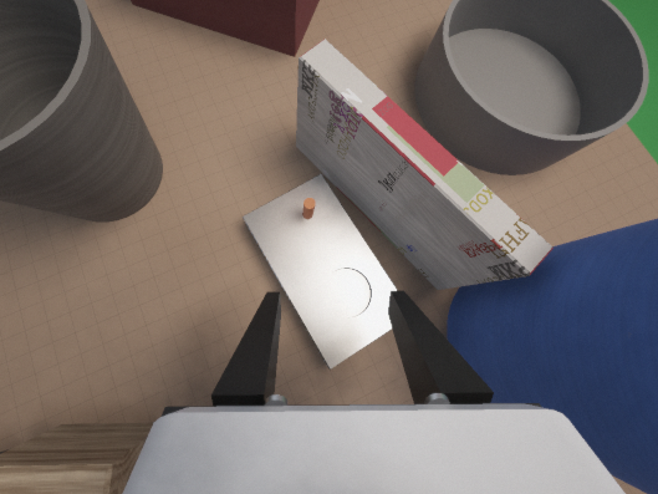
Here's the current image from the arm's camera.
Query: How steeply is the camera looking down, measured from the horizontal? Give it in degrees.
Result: 77
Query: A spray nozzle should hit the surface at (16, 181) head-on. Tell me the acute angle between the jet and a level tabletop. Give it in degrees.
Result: 8
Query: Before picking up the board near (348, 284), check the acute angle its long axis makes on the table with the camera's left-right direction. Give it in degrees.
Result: 58
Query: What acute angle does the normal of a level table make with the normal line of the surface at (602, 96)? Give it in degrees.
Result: 89
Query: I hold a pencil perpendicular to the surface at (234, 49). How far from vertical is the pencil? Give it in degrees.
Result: 0
